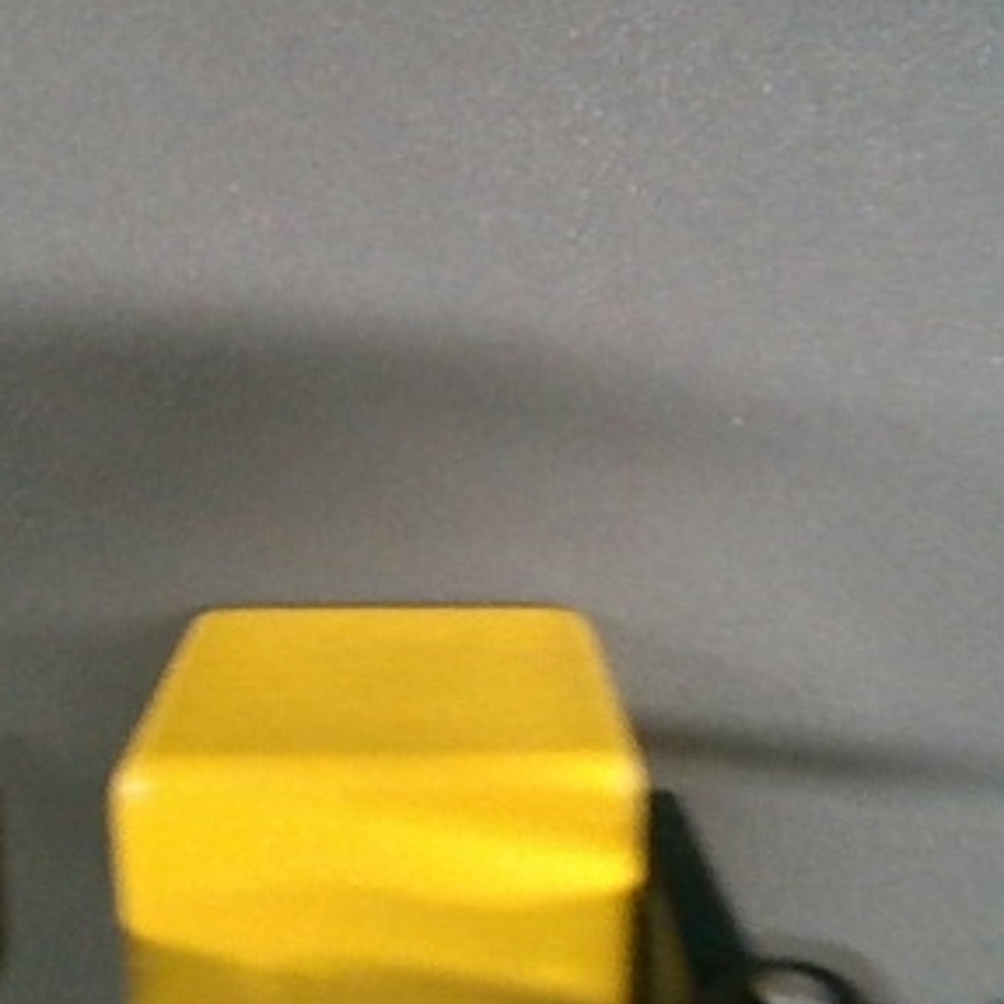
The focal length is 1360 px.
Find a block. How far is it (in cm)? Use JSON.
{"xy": [379, 841], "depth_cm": 12.4}
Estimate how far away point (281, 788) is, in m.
0.124
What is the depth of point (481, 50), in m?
0.161
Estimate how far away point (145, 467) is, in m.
0.169
